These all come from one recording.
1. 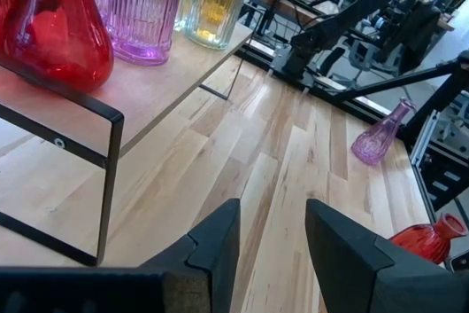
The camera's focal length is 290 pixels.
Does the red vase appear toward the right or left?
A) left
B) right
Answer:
A)
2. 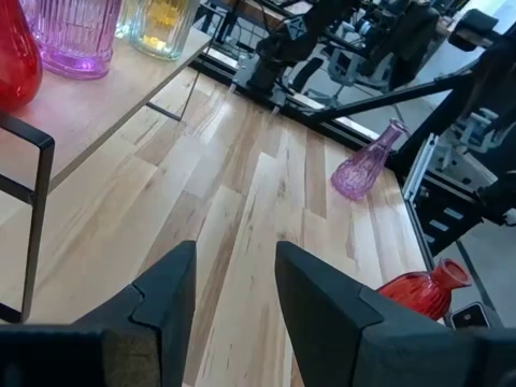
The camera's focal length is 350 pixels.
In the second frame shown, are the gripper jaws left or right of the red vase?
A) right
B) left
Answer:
B)
